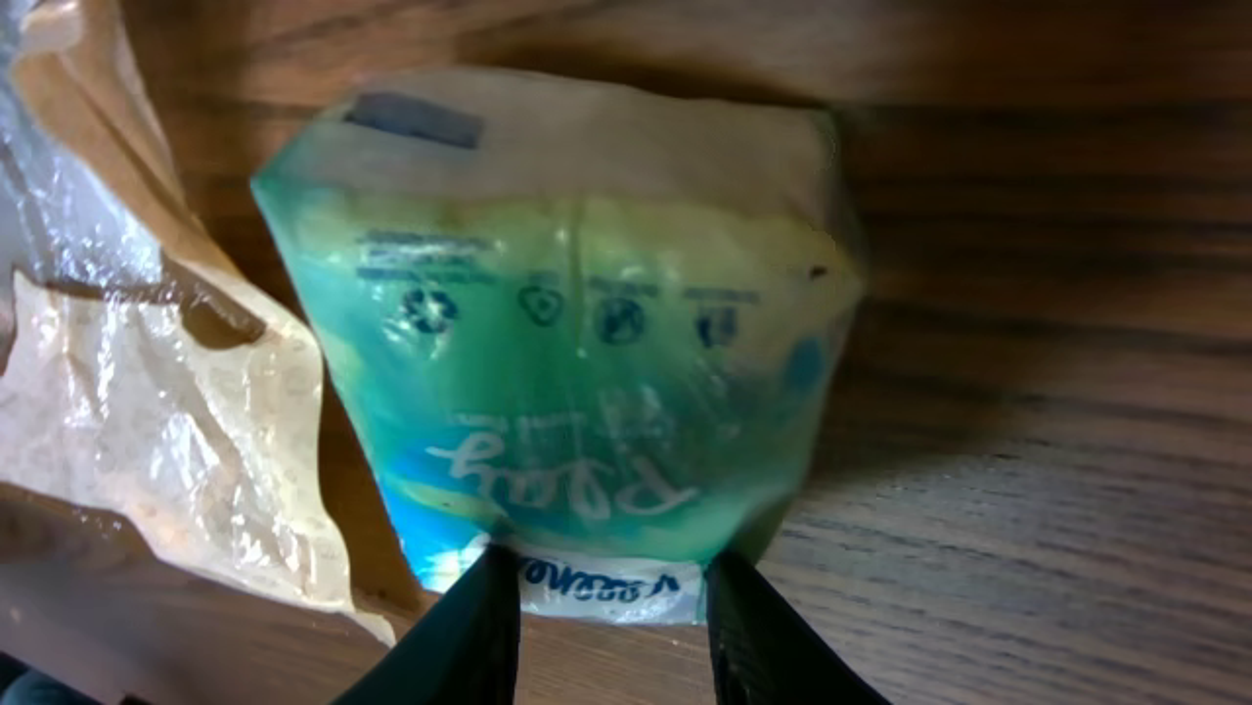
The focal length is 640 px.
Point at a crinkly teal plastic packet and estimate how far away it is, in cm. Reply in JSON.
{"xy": [562, 241], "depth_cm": 6.1}
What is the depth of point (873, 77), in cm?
6.3
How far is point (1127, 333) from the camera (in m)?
0.067
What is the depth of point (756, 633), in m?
0.068
